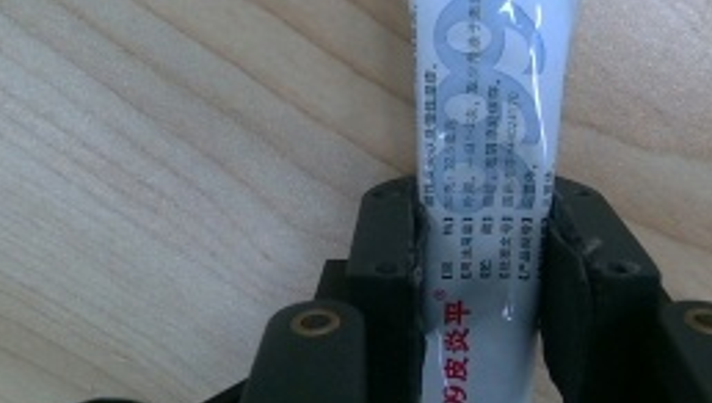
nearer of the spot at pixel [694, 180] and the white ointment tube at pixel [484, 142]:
The white ointment tube at pixel [484, 142].
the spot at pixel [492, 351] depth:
8 centimeters.
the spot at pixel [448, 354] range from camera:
8 centimeters.
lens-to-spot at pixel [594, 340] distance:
7 centimeters.
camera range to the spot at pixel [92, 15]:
10 centimeters.
